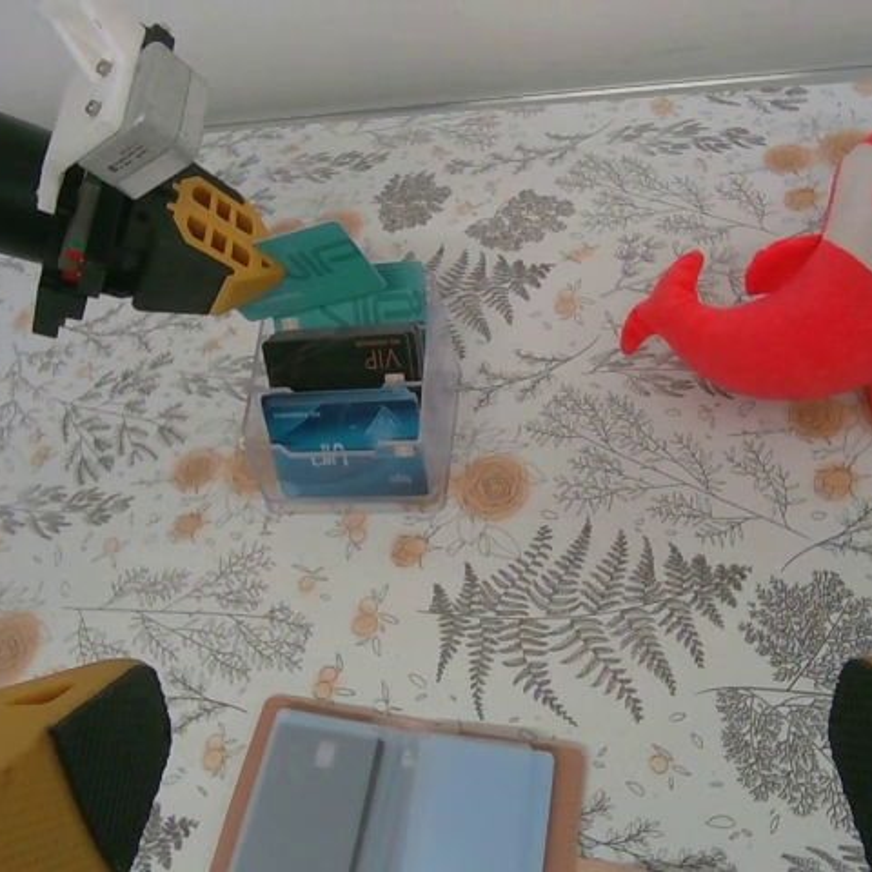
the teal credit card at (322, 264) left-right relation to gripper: left
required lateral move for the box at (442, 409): left
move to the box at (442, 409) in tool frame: 1.2 inches left, 3.6 inches down and 11.7 inches forward
